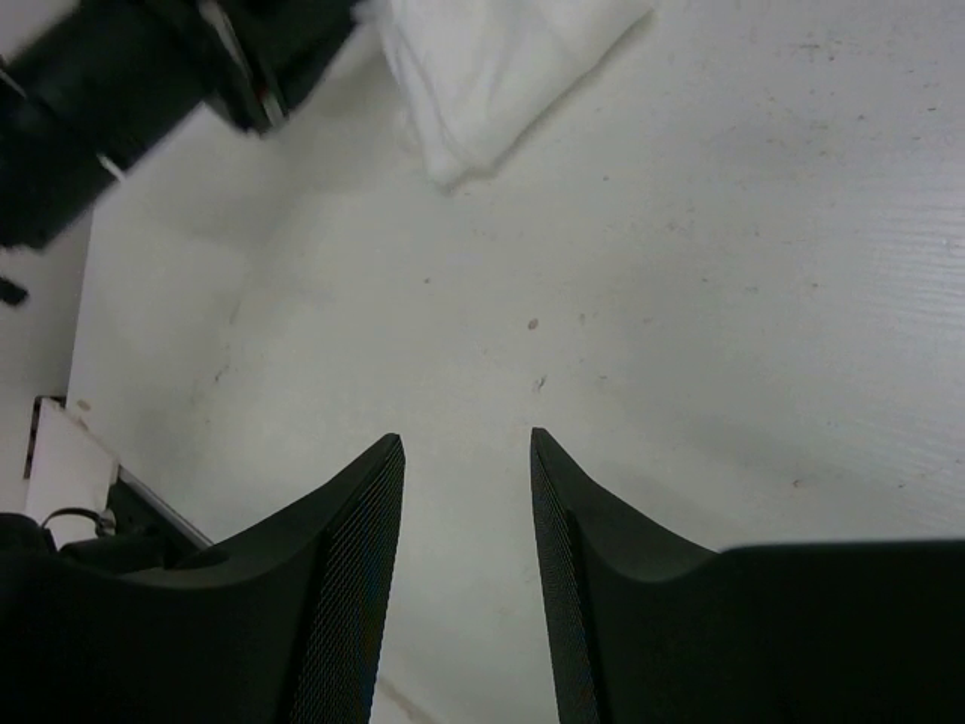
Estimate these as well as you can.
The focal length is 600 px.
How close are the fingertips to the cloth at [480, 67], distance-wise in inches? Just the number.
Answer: 8.8
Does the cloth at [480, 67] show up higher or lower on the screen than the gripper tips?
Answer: higher
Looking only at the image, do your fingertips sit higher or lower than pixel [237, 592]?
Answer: higher
